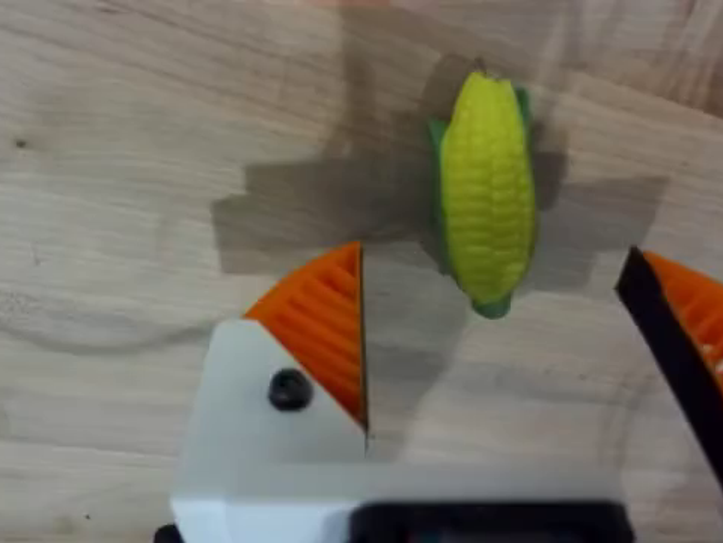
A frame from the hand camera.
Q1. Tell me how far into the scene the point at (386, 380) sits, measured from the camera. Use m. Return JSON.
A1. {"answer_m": 0.266}

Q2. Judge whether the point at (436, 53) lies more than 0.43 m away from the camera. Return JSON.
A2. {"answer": false}

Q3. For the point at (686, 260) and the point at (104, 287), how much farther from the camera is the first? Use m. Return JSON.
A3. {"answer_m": 0.039}

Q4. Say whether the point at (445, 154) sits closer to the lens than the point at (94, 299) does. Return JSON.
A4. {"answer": true}

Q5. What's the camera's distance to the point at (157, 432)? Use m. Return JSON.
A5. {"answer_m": 0.260}

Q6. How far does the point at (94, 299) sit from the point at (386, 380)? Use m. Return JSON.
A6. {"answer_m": 0.135}

